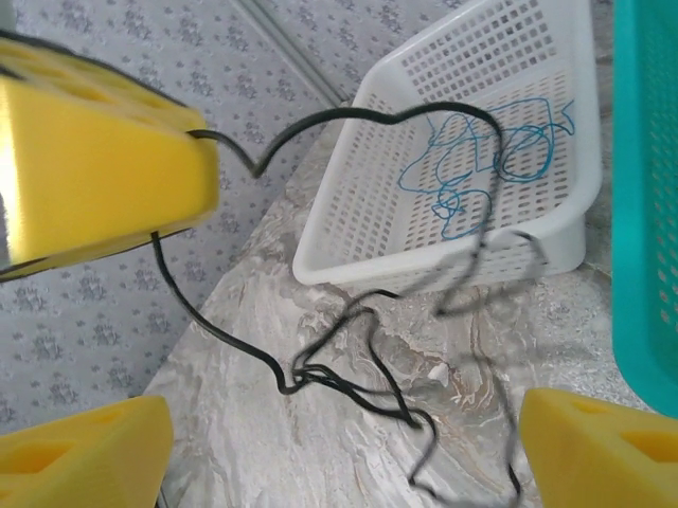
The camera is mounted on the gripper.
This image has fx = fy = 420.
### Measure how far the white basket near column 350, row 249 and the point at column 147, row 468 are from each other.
35.6 centimetres

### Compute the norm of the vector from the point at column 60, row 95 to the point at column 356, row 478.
35.2 centimetres

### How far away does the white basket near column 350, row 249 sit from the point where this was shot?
43.3 centimetres

